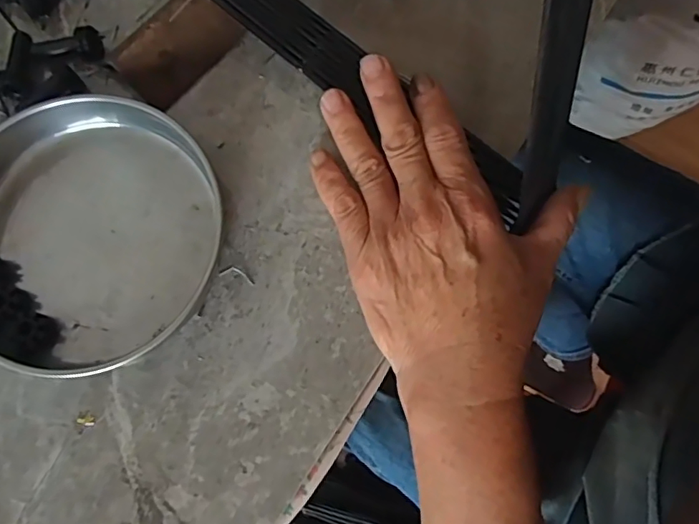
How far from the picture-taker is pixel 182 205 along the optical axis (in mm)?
291

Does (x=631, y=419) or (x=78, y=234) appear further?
(x=631, y=419)

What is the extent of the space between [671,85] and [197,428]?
3.429 feet

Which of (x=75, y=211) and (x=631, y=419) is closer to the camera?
(x=75, y=211)

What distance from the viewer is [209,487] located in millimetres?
262

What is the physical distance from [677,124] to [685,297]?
2.955ft

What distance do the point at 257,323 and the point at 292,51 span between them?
0.148m

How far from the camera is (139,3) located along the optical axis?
0.323 metres

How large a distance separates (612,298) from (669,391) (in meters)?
0.134

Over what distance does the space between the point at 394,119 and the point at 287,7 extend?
9.0cm

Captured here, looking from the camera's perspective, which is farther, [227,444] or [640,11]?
[640,11]

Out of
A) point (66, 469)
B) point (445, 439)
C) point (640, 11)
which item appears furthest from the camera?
point (640, 11)

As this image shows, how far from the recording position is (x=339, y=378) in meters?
0.273

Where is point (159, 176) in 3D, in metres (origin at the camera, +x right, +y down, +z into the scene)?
(-0.104, -0.047, 0.295)

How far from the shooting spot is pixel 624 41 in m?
0.893

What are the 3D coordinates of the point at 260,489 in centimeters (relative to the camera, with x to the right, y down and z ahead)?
(-4.3, 11.0, 26.0)

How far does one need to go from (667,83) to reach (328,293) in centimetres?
96.2

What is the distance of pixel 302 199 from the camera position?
295 mm

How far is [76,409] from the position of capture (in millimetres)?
270

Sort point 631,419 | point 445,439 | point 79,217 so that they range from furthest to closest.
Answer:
point 631,419 > point 79,217 > point 445,439

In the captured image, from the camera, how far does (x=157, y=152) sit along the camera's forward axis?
0.295 meters

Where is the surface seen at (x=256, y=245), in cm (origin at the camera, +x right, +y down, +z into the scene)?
(-5.0, -0.9, 28.9)

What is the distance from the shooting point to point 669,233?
1.533 ft
